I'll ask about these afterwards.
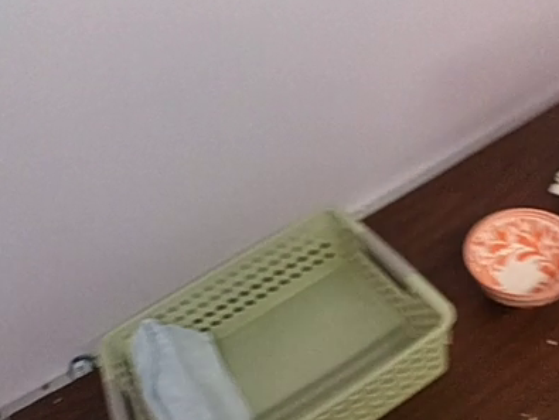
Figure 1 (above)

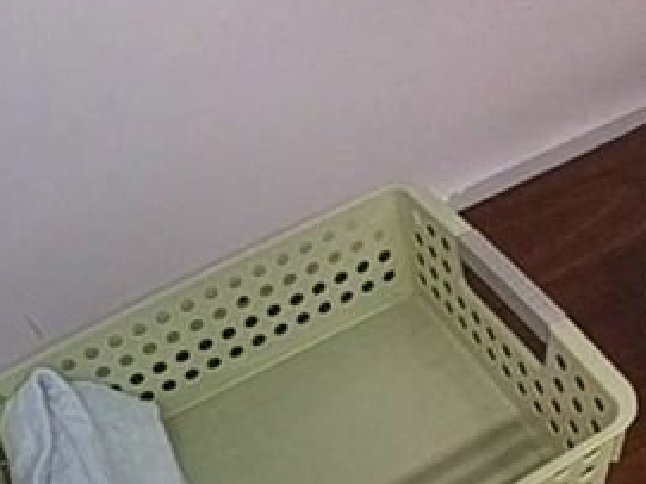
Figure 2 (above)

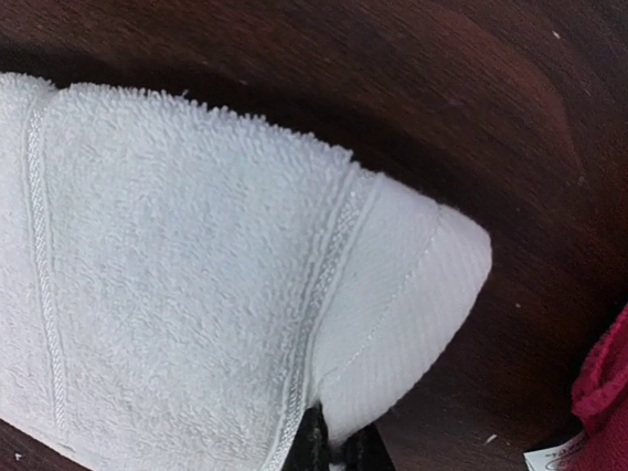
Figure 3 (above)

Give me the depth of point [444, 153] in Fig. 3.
About 7.8 centimetres.
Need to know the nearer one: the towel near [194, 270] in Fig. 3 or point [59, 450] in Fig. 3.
The towel near [194, 270] in Fig. 3 sits closer.
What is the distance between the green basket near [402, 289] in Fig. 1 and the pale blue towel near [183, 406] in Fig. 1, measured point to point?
Somewhere around 22.5 centimetres.
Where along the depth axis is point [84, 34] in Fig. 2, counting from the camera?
Looks like 42.8 centimetres.
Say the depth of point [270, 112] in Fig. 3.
Maybe 7.7 centimetres.
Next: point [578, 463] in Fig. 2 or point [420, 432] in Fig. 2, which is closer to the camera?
It looks like point [578, 463] in Fig. 2 is nearer.
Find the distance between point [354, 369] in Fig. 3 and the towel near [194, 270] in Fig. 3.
~4.3 centimetres
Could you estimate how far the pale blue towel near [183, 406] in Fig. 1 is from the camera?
Approximately 39.1 centimetres.
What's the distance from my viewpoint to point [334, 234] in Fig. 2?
It's 46.2 centimetres away.
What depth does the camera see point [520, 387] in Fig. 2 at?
40.9 centimetres, roughly.
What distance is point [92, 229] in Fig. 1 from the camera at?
Maybe 51.1 centimetres.
